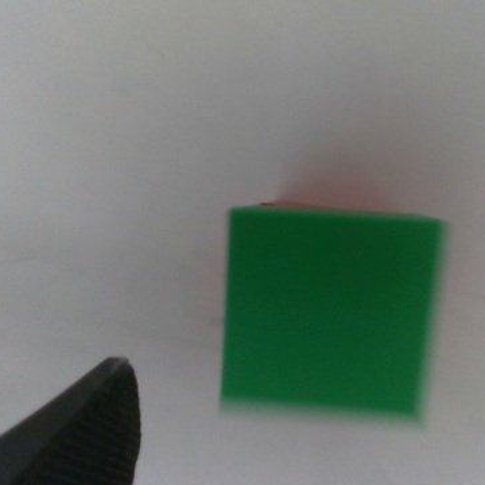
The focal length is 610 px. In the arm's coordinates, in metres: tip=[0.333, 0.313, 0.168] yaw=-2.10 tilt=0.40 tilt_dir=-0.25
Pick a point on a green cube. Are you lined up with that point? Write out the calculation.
Green cube: at (332, 310)
Where the gripper would land: (332, 366)
Error right in the picture ≈ 0.000 m
Error up in the picture ≈ 0.015 m
Picture right, in the arm's axes = (cos(yaw), sin(yaw)) = (cos(-2.10), sin(-2.10)) = (-0.505, -0.863)
Picture up, in the arm's axes = (-sin(yaw), cos(yaw)) = (0.863, -0.505)
Move = error right × picture right + error up × picture up = 0.000 × (-0.505, -0.863) + 0.015 × (0.863, -0.505) = (0.013, -0.008) m
Goal = tip + move = (0.333, 0.313) + (0.013, -0.008) = (0.346, 0.305) m
Distance to move = √(0.013² + (-0.008)²) = 0.015 m
Lined up (within 0.02 m)? 0.015 < 0.02, so yes
